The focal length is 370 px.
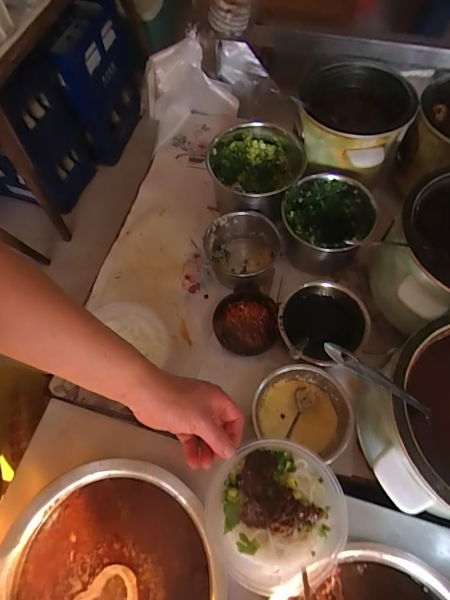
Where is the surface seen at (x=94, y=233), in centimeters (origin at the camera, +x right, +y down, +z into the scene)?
(-55.4, -28.0, 156.0)

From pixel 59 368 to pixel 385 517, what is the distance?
1.389 ft

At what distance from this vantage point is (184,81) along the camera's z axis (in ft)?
2.623

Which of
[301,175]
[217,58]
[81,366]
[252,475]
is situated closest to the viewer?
[81,366]

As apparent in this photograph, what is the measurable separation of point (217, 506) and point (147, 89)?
0.841 meters

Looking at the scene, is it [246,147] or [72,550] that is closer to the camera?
[72,550]

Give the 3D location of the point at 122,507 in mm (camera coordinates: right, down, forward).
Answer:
(-129, 261, 464)

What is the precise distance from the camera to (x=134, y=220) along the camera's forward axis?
2.455ft

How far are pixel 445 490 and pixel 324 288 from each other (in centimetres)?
31.3

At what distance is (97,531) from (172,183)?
0.642 m

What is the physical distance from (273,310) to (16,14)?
1.218 metres

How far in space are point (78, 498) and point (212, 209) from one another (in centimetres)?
55.1

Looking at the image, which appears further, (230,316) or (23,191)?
(23,191)

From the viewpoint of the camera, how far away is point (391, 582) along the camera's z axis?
0.462 metres

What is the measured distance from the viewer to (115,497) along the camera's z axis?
469 millimetres

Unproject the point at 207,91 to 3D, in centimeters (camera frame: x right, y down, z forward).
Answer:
(-4.0, -46.4, 82.0)

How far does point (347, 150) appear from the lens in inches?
24.82

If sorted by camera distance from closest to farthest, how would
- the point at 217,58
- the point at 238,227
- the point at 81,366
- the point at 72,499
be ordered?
the point at 81,366 < the point at 72,499 < the point at 238,227 < the point at 217,58

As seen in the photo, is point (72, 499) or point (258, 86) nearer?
point (72, 499)

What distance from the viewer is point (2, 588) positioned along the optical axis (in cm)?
40.8

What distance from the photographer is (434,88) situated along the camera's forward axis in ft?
2.087

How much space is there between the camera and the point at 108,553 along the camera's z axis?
447 millimetres

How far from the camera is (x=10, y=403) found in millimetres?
657
